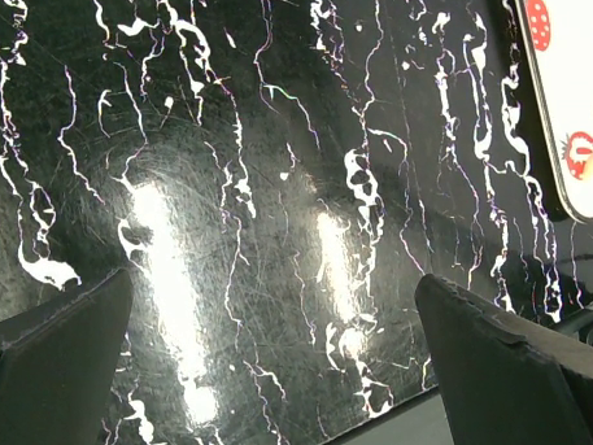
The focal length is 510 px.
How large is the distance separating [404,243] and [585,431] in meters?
0.33

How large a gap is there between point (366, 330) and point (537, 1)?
330 millimetres

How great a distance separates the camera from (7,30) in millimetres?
268

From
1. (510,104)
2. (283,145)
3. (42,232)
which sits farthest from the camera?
(510,104)

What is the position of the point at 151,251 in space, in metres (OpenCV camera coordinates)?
(-0.089, 0.018, 0.308)

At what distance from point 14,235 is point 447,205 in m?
0.31

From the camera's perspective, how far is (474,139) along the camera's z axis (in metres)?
0.43

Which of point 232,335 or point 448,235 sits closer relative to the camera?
point 232,335

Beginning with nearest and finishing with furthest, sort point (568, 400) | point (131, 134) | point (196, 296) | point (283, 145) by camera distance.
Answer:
point (568, 400), point (131, 134), point (196, 296), point (283, 145)

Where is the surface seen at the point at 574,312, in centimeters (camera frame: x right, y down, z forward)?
(27.0, 8.7, 49.7)

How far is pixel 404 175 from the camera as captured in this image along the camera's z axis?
39.6cm

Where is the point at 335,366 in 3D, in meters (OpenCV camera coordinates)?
(0.028, 0.106, 0.373)

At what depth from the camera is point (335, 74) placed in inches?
14.35

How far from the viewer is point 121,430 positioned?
0.30 m

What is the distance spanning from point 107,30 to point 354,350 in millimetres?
275

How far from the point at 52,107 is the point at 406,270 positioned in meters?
0.27

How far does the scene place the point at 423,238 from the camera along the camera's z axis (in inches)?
16.01

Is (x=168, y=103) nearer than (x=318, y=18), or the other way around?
(x=168, y=103)

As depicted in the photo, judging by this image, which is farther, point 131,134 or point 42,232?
point 131,134

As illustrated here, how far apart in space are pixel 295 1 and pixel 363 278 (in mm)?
204

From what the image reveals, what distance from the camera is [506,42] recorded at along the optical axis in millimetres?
443

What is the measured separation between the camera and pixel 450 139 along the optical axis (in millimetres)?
417

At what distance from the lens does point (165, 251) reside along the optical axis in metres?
0.31
